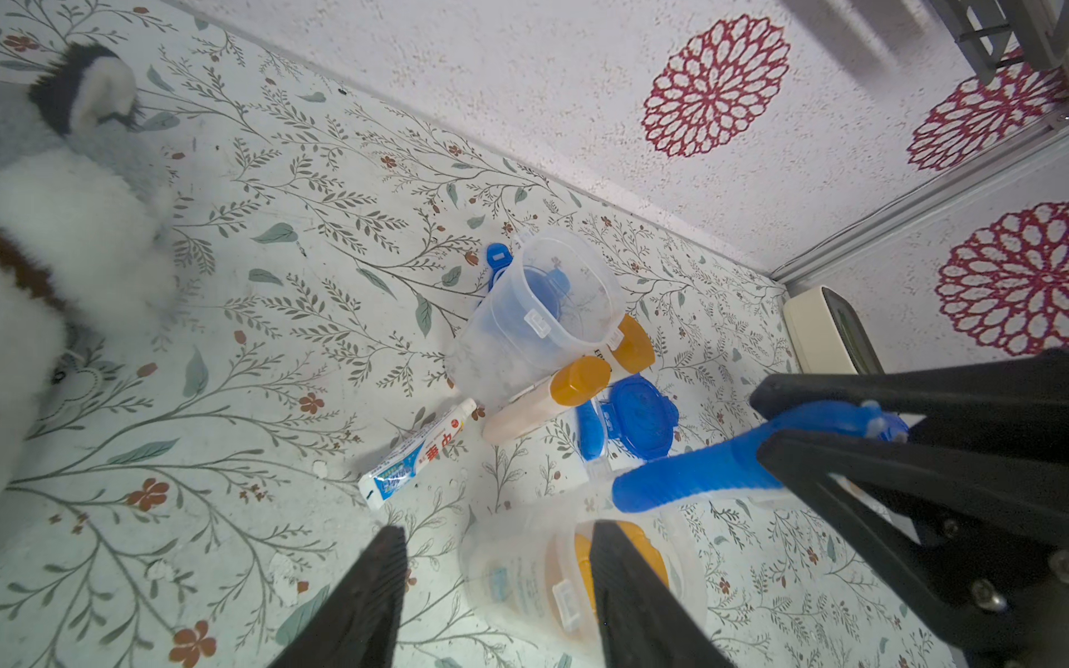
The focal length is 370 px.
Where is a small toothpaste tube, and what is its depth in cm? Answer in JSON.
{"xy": [417, 457], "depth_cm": 26.5}
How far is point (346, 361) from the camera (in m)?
0.282
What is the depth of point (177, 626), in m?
0.188
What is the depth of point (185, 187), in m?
0.277
